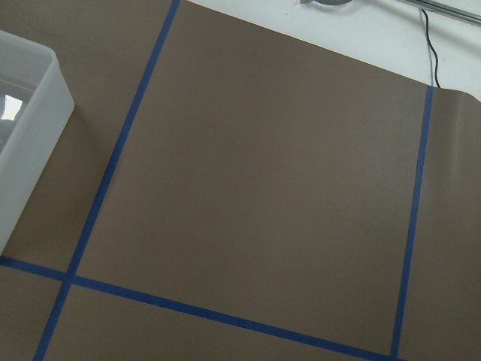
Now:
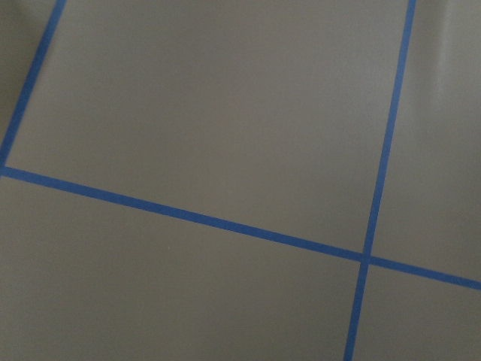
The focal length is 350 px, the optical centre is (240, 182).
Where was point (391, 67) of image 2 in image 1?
[410, 180]
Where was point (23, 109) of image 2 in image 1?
[93, 223]
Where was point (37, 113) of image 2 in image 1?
[104, 226]
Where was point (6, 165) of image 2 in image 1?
[76, 274]
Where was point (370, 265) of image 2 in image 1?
out of view
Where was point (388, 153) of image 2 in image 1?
[410, 259]
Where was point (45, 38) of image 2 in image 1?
[114, 160]
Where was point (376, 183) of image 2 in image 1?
[400, 288]
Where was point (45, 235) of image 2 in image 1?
[107, 339]
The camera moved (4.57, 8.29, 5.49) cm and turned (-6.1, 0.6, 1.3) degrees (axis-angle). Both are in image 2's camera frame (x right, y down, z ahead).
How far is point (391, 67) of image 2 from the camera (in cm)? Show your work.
Match in image 1: (410, 180)
Lens distortion: small
Without the rotation = (410, 180) rotated by (6.1, -0.6, -1.3) degrees = (406, 139)
Disparity in y = 139 − 67 = 72 px
Pixels from centre = 139 − 182 = -43 px
Depth = (focal length × move down − pixels from centre × move ahead) ÷ disparity = (350 × 8.29 − (-43) × 5.49) ÷ 72 = (2901.5 − (-236.07)) ÷ 72 = 3137.57 ÷ 72 = 43.6 cm
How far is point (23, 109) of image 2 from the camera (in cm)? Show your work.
Match in image 1: (93, 223)
Lens distortion: small
Without the rotation = (93, 223) rotated by (6.1, -0.6, -1.3) degrees = (90, 189)
Disparity in y = 189 − 109 = 80 px
Pixels from centre = 189 − 182 = 7 px
Depth = (focal length × move down − pixels from centre × move ahead) ÷ disparity = (350 × 8.29 − 7 × 5.49) ÷ 80 = (2901.5 − 38.43) ÷ 80 = 2863.07 ÷ 80 = 35.8 cm
